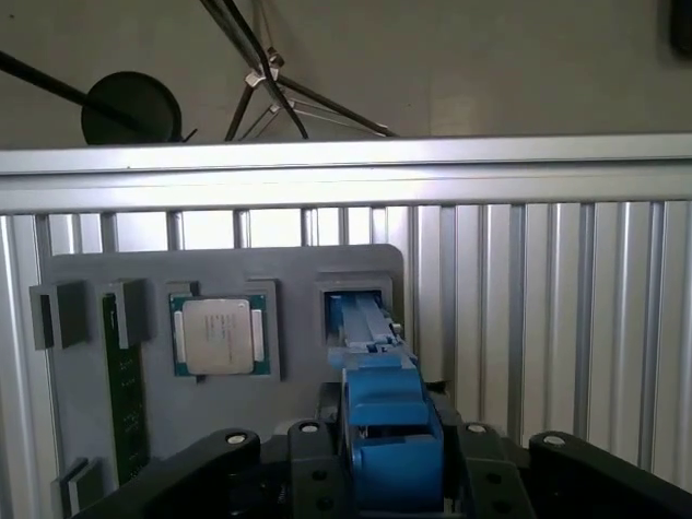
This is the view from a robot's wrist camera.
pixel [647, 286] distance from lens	25.2 centimetres
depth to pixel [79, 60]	102.5 centimetres
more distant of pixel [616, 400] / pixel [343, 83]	pixel [343, 83]
